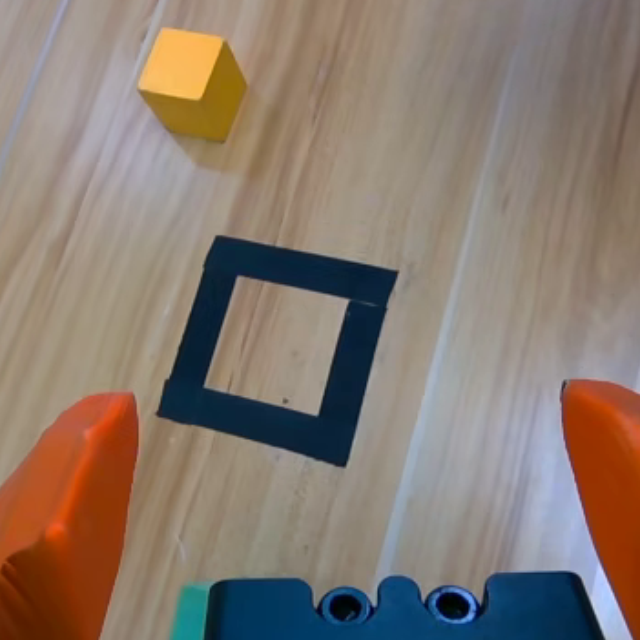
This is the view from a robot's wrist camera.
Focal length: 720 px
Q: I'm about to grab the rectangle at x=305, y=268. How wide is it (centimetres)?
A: 10.1 cm
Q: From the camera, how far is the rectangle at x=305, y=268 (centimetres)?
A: 37.4 cm
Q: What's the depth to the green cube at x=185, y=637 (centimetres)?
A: 30.1 cm
